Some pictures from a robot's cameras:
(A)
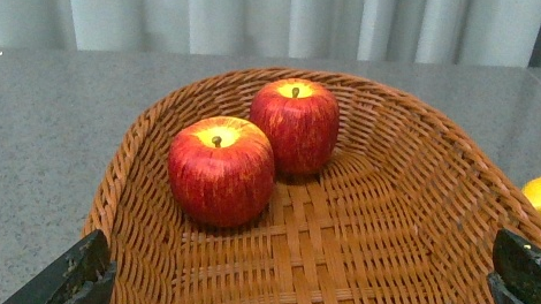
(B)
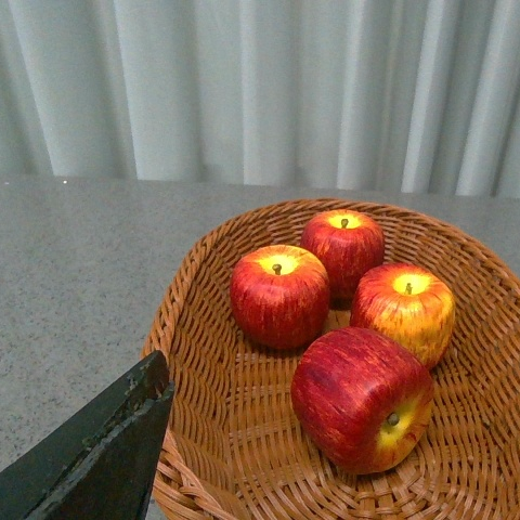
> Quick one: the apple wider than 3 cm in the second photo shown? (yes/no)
Yes.
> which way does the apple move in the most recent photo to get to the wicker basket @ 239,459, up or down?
Down.
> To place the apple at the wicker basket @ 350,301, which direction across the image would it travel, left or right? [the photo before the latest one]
Right.
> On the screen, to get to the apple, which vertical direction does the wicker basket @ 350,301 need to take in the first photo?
Up.
